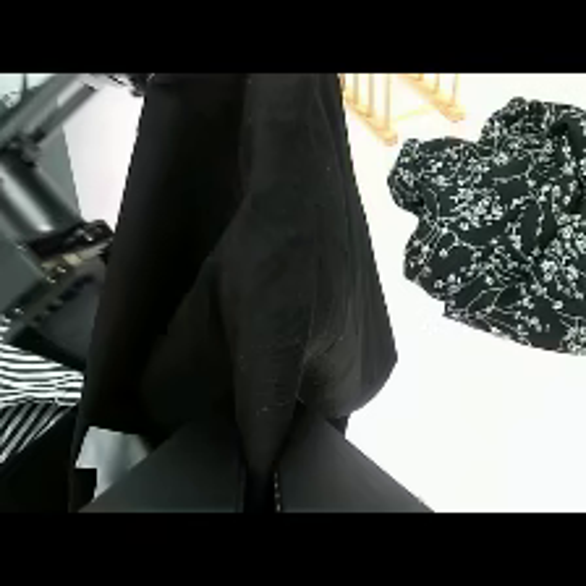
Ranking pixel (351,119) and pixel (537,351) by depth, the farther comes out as pixel (351,119).
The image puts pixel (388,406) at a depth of 54cm.
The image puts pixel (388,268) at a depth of 65cm.
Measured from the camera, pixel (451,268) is 59cm away.
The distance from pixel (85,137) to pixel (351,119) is 38cm.
